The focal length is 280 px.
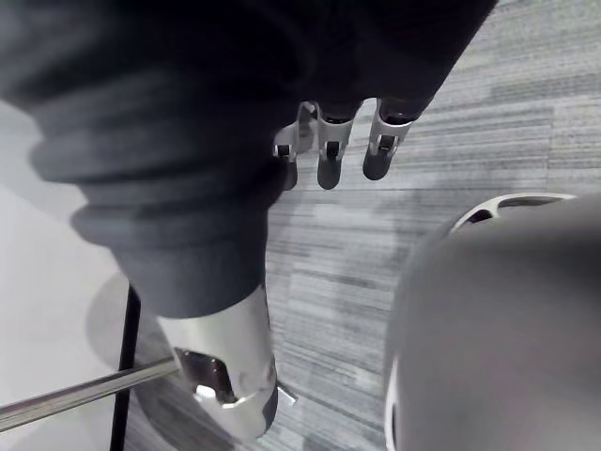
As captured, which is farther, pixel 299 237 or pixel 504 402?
pixel 299 237

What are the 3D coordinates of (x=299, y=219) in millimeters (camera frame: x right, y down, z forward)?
(18, -42, 696)

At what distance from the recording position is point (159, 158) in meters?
0.040

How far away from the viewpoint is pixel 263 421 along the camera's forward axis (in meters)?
0.091

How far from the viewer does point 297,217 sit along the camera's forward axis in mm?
698

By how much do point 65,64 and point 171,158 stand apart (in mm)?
15

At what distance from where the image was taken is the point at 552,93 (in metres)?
0.450

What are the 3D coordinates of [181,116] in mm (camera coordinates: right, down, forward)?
(-15, -16, 38)

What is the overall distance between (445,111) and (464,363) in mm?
550

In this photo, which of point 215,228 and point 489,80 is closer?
point 215,228

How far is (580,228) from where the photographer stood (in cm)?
12.7

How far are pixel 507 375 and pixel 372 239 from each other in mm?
499

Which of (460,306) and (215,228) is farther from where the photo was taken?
(460,306)

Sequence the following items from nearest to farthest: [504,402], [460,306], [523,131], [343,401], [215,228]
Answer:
[215,228] < [504,402] < [460,306] < [523,131] < [343,401]

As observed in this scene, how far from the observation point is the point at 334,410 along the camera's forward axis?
0.610m

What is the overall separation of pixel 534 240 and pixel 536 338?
2.10 inches

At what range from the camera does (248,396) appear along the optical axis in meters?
0.076

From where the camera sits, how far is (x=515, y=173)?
472 mm

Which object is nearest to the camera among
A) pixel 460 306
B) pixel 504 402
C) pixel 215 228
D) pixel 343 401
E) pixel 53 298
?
pixel 215 228

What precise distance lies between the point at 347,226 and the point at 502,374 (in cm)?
52.6

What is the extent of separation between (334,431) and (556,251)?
0.635m

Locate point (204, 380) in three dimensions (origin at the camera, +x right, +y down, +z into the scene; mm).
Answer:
(-21, 35, 69)

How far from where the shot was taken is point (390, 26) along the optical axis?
51mm
